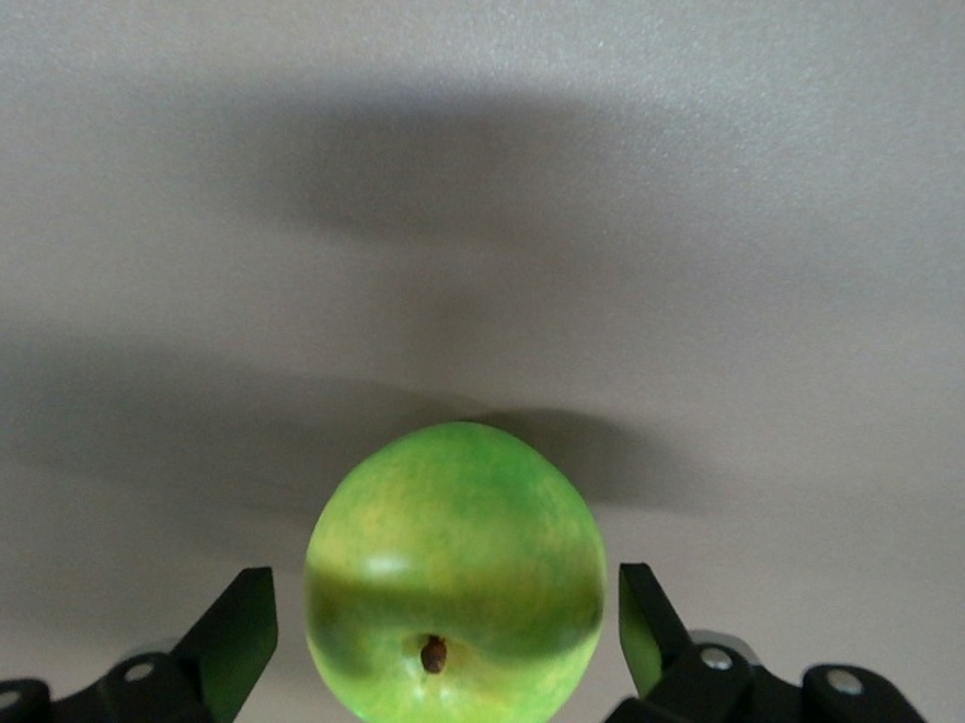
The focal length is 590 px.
Is the green apple less than 6 cm away from the gripper tips or not?
yep
